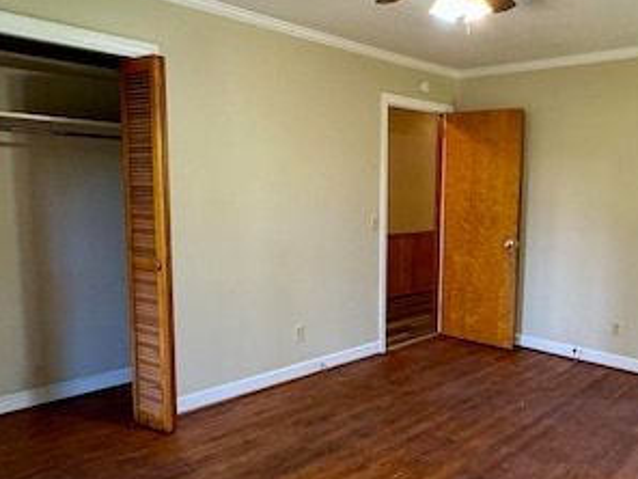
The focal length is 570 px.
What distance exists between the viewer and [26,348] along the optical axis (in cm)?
394

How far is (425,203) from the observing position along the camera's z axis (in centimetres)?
734

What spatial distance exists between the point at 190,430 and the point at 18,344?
127 cm

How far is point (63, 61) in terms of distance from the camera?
3913 mm

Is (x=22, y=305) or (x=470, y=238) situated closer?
(x=22, y=305)

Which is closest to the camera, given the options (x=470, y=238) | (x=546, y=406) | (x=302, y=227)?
(x=546, y=406)

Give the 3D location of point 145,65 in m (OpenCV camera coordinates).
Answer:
(-0.83, -0.88, 3.21)

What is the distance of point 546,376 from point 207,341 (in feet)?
7.75

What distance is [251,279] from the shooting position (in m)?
3.91

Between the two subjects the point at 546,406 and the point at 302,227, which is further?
the point at 302,227

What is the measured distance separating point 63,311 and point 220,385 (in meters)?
1.13

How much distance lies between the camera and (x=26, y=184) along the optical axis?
12.8 feet

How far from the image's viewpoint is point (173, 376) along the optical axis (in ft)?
10.9

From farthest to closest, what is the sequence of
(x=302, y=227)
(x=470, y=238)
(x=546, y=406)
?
(x=470, y=238) → (x=302, y=227) → (x=546, y=406)

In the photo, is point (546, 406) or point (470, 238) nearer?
point (546, 406)

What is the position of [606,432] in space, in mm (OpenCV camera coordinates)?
(1667, 1118, 3010)

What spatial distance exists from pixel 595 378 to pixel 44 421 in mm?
3574

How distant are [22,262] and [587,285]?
3.88 m

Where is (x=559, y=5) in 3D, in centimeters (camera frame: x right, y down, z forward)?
(136, -130, 304)

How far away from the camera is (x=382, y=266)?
15.4 ft

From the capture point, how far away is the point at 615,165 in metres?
3.97

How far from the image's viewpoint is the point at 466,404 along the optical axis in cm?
354

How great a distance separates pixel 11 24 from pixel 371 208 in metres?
2.52
